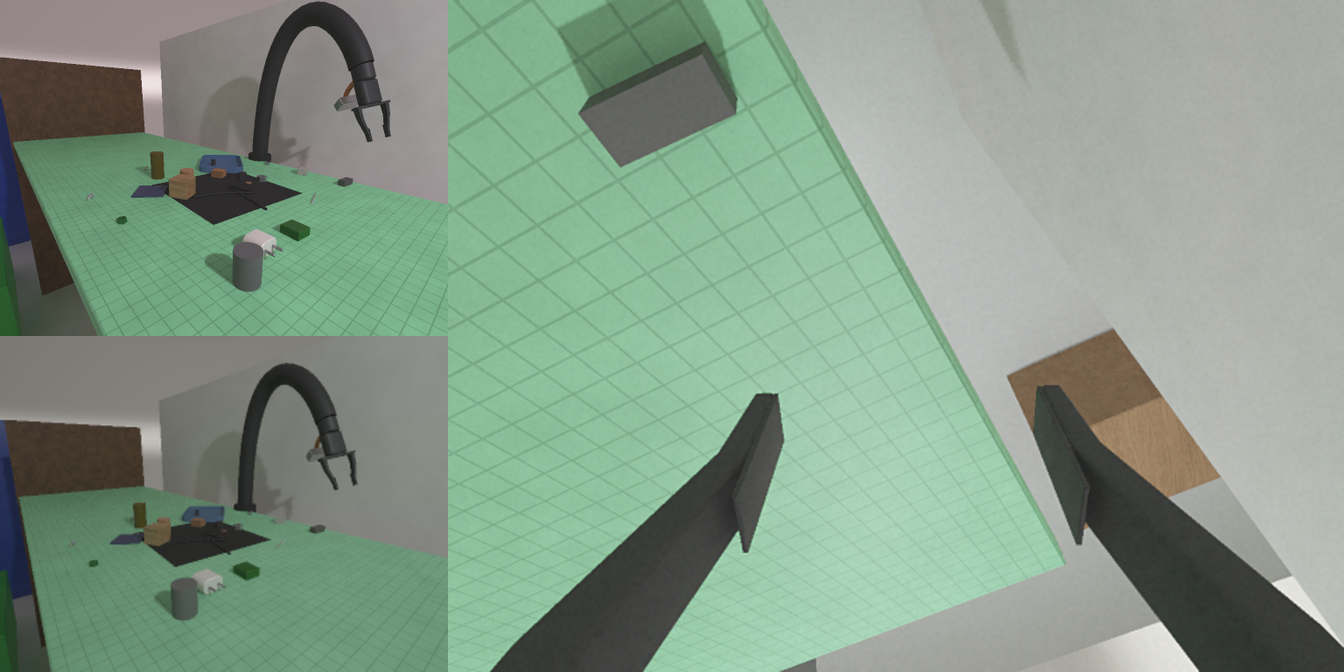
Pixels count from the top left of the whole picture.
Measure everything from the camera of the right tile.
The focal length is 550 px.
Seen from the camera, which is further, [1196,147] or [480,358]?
[1196,147]

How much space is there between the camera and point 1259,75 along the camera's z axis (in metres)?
0.222

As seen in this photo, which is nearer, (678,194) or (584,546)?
(678,194)

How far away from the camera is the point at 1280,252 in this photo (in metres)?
0.264

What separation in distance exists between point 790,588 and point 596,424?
0.773 ft

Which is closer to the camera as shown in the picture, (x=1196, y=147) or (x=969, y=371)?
(x=1196, y=147)

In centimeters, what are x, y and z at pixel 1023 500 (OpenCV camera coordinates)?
(9.7, 12.6, 42.4)

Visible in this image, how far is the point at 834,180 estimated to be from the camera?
22.4 centimetres

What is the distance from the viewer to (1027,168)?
2.453 ft

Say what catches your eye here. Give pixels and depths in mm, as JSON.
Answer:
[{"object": "block", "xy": [660, 105], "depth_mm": 180}]

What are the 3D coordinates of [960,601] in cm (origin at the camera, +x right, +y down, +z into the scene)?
(6.2, 25.3, 53.0)

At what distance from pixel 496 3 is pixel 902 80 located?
3.411 ft

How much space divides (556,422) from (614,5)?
0.668 ft

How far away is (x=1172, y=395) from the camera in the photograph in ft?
1.833

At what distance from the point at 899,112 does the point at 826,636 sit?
980 millimetres

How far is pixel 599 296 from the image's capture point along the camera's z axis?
9.45 inches

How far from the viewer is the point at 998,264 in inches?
57.68

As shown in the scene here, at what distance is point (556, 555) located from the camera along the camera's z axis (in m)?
0.361
